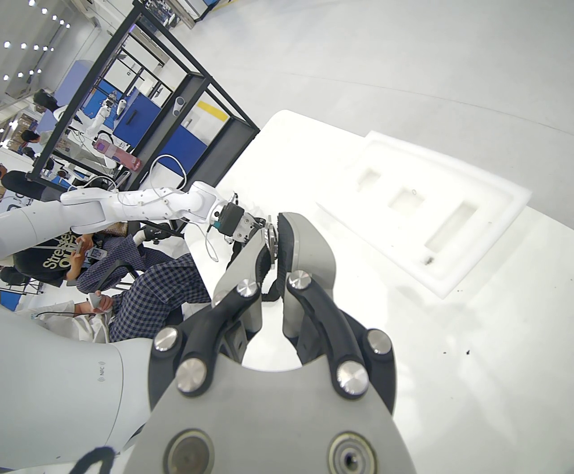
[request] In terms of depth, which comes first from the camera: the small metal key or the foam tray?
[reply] the small metal key
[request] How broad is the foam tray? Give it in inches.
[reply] 8in
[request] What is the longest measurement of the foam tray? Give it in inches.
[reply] 12in
